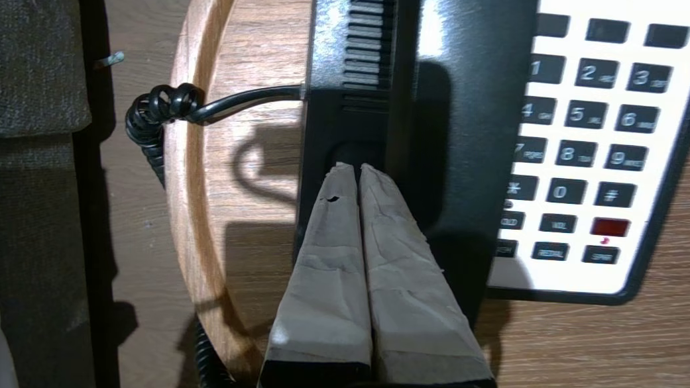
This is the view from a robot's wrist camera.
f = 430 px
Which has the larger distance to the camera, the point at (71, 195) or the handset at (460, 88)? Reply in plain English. Farther: the point at (71, 195)
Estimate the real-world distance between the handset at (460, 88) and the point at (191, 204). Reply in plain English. Best guess: 128 mm.
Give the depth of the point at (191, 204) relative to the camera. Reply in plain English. I'd estimate 196 mm.
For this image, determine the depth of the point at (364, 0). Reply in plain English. Its depth is about 151 mm.
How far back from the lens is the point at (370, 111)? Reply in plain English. Roughly 161 mm.
